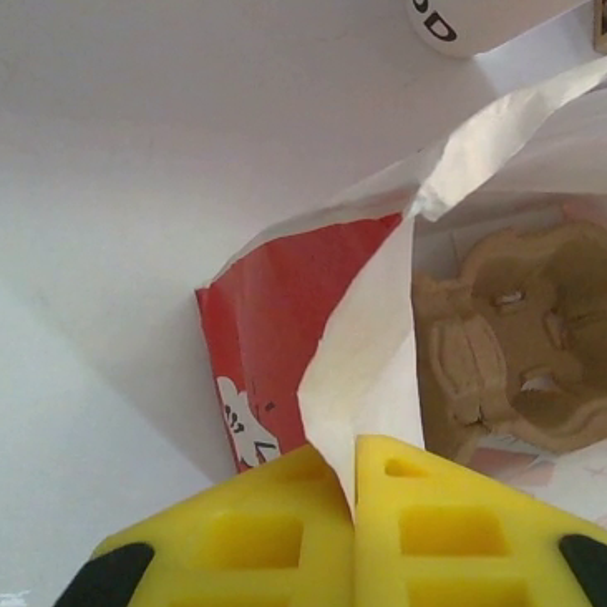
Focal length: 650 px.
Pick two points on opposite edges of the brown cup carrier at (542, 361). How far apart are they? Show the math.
True size ≈ 9.1 cm
Opposite edges: (529, 235), (552, 449)
Apparent size = √((552 - 529)² + (449 - 235)²) = 215 px
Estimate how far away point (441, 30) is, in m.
0.333
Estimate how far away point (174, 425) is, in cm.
29.5
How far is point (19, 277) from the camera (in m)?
0.282
